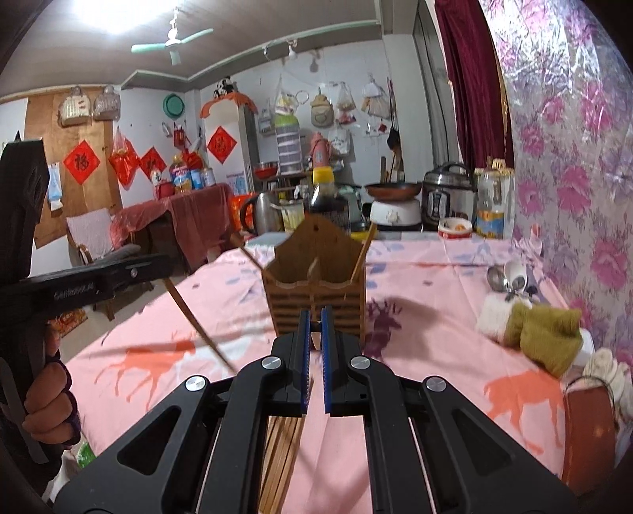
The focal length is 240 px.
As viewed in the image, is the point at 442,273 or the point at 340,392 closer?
the point at 340,392

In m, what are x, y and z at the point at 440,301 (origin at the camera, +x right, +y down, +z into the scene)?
(0.238, 0.093, 0.418)

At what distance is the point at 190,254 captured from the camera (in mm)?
1787

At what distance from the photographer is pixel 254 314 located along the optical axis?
46.2 centimetres

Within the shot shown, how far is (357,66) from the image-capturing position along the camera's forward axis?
6.465 ft

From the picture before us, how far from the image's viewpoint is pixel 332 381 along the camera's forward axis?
0.239 ft

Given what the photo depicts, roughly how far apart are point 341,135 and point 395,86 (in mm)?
764

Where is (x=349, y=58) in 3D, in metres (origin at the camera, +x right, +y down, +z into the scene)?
(0.349, -2.063, 1.948)

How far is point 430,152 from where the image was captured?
1.98m

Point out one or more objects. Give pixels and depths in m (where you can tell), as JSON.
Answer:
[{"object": "pink deer-print cloth", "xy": [415, 328], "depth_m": 0.364}, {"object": "brown pouch", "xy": [589, 427]}, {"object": "brown slatted wooden holder", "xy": [316, 285], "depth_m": 0.326}]

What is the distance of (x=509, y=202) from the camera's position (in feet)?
1.98

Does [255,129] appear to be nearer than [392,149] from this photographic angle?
No

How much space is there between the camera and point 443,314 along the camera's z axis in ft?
1.21

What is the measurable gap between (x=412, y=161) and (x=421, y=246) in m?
1.76

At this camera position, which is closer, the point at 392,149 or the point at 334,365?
the point at 334,365

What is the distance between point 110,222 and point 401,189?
241.3 centimetres

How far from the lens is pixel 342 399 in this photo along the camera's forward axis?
0.07m

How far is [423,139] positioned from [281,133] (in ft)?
4.44
